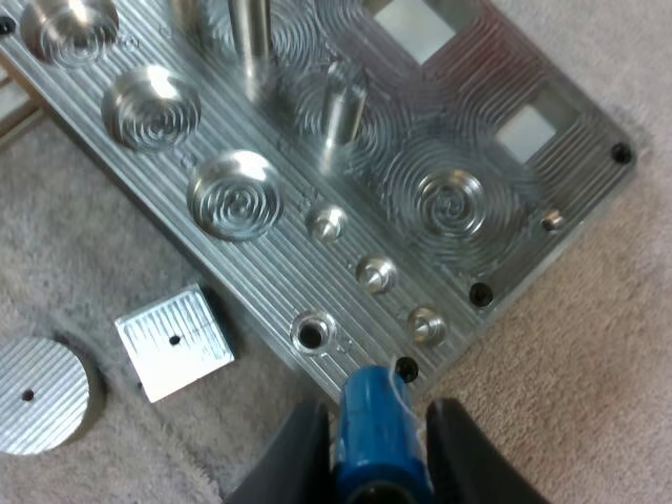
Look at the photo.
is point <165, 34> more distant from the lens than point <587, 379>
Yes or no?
No
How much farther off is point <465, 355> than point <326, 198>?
Approx. 51 mm
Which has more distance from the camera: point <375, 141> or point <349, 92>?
Point <375, 141>
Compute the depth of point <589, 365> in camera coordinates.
Approx. 331 mm
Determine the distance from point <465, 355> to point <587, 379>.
Approx. 64 mm
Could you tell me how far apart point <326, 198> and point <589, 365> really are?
Approx. 167 mm
